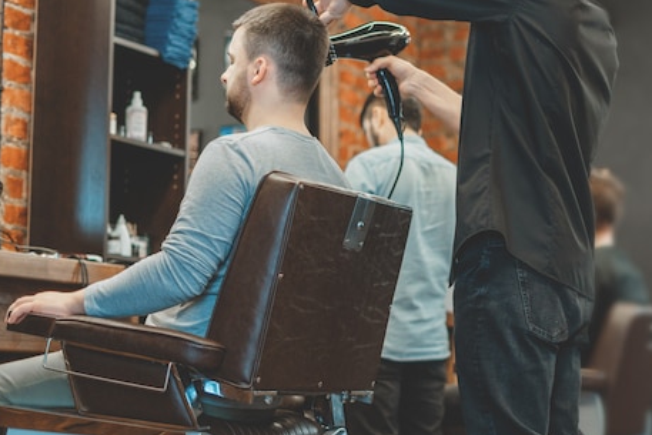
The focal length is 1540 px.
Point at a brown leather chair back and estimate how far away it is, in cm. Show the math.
Pixel: (310, 290)
Edges: (270, 390), (347, 193)
Size in the image = sqrt((347 - 270)**2 + (390 - 193)**2) = 212 px
Physical size ~ 43.1 cm
Distance from the camera = focal length * physical size / size in the image = 1540 * 43.1 / 212 = 313.1 cm
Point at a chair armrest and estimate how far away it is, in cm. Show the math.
Pixel: (140, 341)
Edges: (53, 325), (221, 355)
Size in the image = sqrt((221 - 53)**2 + (355 - 325)**2) = 171 px
Physical size ~ 33.0 cm
Distance from the camera = focal length * physical size / size in the image = 1540 * 33.0 / 171 = 297.2 cm
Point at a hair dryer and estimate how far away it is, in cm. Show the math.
Pixel: (374, 49)
Edges: (361, 24), (401, 137)
Size in the image = sqrt((401 - 361)**2 + (137 - 24)**2) = 120 px
Physical size ~ 26.7 cm
Distance from the camera = focal length * physical size / size in the image = 1540 * 26.7 / 120 = 342.6 cm
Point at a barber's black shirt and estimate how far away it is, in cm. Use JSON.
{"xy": [514, 90], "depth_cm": 300.4}
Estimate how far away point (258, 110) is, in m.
3.489
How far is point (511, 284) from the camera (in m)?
2.896
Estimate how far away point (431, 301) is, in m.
4.783
